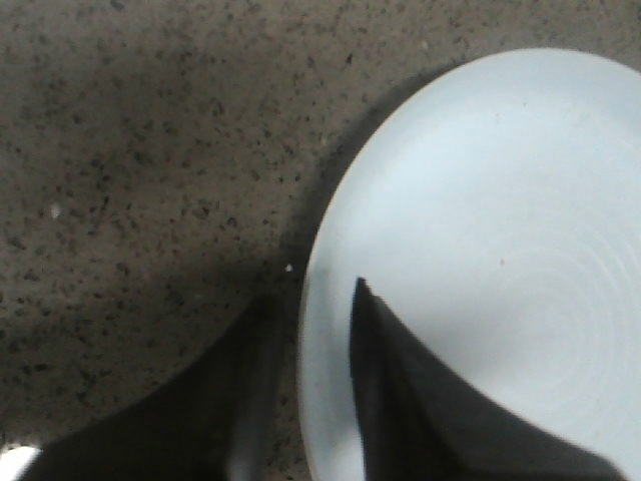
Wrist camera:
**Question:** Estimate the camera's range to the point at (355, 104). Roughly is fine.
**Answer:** about 16 cm

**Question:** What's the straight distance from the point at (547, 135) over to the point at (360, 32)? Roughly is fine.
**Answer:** about 7 cm

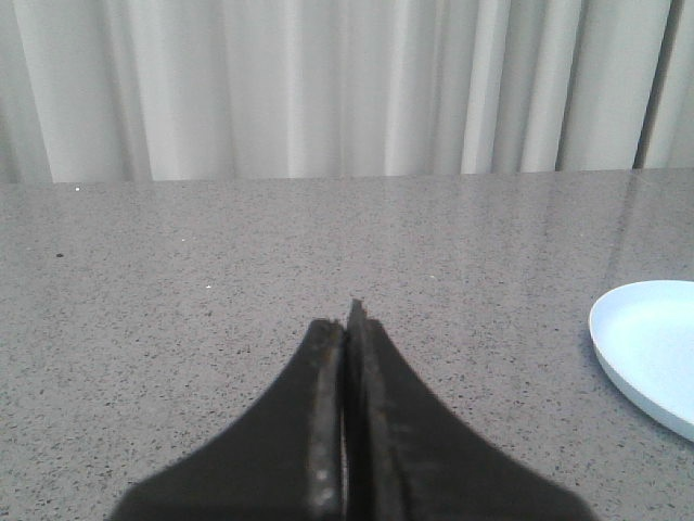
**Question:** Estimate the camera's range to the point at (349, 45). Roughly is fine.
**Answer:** about 67 cm

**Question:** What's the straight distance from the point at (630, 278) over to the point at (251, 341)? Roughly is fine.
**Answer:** about 34 cm

